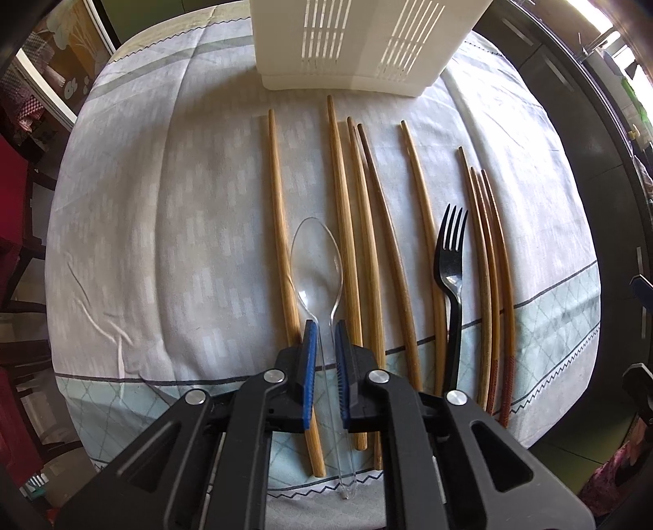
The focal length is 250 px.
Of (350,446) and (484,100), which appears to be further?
(484,100)

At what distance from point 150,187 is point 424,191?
0.595 ft

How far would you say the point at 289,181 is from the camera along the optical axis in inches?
5.61

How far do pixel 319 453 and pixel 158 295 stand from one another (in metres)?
0.134

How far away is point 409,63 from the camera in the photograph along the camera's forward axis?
0.409 feet

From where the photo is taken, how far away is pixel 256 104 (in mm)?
147

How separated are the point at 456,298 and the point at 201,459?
14.9cm

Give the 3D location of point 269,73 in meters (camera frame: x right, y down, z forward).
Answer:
(-0.038, -0.133, 0.132)

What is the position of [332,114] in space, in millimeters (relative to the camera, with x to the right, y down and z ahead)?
(5, -105, 150)

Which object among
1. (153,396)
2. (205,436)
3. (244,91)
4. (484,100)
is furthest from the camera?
(484,100)

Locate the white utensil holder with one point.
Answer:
[359, 41]

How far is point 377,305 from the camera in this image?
0.136 meters

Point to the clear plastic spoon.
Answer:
[316,261]

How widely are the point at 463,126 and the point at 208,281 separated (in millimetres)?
229

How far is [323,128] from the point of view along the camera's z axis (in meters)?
0.150

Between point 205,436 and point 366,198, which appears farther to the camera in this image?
point 366,198

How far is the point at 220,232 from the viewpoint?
13.4 centimetres

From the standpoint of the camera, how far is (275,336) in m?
0.131

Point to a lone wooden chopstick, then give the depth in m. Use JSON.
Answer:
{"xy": [280, 228], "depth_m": 0.135}

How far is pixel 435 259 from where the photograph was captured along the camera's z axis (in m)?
0.143
